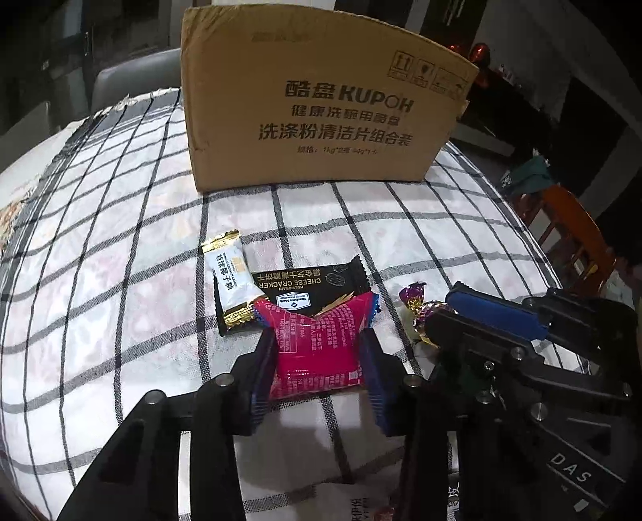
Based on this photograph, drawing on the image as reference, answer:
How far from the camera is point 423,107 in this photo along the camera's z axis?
0.157m

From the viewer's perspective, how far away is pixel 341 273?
15.0 cm

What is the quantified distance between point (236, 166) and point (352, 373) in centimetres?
16.2

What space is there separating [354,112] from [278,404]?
19.6 cm

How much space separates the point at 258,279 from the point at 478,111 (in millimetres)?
3089

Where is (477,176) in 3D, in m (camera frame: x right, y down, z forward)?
(0.246, -0.149, 0.302)

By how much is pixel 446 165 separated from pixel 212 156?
0.304 m

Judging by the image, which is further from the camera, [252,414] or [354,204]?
[354,204]

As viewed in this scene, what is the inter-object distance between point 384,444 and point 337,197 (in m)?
0.186

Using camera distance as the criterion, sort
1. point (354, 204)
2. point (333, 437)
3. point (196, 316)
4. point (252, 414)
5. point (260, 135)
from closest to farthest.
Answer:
point (252, 414), point (333, 437), point (196, 316), point (260, 135), point (354, 204)

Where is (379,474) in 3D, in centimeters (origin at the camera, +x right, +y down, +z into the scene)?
(3.3, 10.8, 9.6)

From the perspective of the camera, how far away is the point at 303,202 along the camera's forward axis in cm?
19.5

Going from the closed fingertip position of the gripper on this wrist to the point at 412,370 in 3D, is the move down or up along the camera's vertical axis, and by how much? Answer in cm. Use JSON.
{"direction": "down", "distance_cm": 2.4}

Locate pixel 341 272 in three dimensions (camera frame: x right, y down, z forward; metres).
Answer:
(0.014, 0.000, 0.151)

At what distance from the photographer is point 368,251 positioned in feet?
0.582

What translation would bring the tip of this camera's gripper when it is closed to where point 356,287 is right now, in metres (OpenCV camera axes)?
(0.023, -0.026, 0.016)

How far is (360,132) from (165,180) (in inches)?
7.04

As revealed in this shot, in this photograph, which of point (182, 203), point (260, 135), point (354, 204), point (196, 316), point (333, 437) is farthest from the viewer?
point (354, 204)

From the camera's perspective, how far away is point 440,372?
127 millimetres

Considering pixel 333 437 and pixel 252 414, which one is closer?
pixel 252 414

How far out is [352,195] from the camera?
0.210 metres

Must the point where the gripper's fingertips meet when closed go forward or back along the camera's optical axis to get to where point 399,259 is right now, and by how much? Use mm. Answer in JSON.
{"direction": "forward", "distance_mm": 48}

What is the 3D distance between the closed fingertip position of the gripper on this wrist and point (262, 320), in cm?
3.2

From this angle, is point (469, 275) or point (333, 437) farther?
point (469, 275)

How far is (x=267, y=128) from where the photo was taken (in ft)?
0.488

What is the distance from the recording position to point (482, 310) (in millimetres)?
103

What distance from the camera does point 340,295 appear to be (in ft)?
0.465
